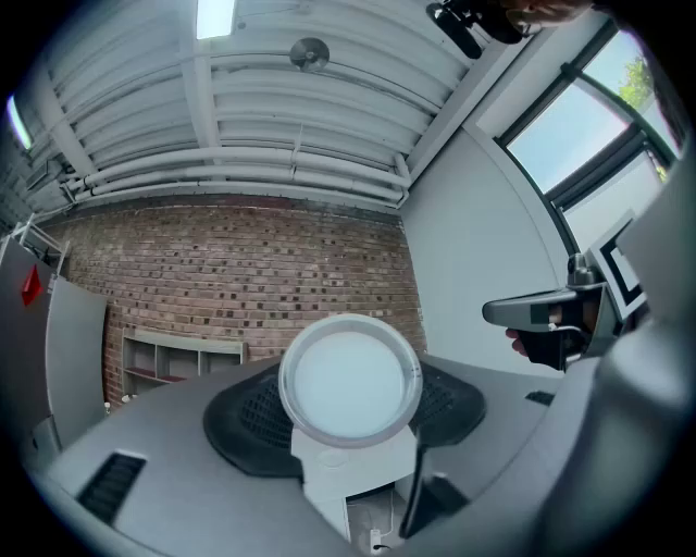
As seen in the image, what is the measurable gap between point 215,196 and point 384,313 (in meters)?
1.764

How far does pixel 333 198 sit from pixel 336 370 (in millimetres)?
1605

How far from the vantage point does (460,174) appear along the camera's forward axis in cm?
106.1

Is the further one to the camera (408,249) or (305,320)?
(408,249)

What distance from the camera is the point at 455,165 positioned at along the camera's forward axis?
1.094 metres

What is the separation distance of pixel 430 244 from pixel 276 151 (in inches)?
56.06

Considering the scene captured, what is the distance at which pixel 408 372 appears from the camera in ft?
0.225

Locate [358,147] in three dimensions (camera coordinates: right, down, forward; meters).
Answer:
(0.098, -1.189, 1.280)

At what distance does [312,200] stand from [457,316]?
1559 millimetres

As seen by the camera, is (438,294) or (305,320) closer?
(305,320)

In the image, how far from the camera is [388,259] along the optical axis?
4.796 ft

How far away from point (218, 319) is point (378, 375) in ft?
3.892

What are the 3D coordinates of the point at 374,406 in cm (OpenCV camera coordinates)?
(1.2, 6.0, 6.3)

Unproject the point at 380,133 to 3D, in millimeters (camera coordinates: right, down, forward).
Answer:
(285, -1259, 1157)

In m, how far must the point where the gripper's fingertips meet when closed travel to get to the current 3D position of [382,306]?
1.213

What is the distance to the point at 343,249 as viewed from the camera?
134.0 cm

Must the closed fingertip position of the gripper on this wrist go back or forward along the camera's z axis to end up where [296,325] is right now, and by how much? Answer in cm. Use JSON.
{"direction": "forward", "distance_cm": 91.8}

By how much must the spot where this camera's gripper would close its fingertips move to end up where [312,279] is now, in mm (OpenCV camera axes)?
(-261, -36, 1063)

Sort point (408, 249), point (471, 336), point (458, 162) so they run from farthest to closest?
point (408, 249) > point (458, 162) > point (471, 336)

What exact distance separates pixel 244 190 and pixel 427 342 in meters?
2.078

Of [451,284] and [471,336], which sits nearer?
[471,336]

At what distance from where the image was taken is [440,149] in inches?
47.43

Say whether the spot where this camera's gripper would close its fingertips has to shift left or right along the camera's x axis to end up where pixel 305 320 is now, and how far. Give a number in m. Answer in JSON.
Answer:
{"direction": "left", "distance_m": 0.292}

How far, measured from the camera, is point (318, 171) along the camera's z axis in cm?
117.3

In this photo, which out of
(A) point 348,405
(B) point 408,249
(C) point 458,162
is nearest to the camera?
(A) point 348,405

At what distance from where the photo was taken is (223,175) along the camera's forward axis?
0.958 m

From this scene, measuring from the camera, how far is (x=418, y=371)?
6.7 cm
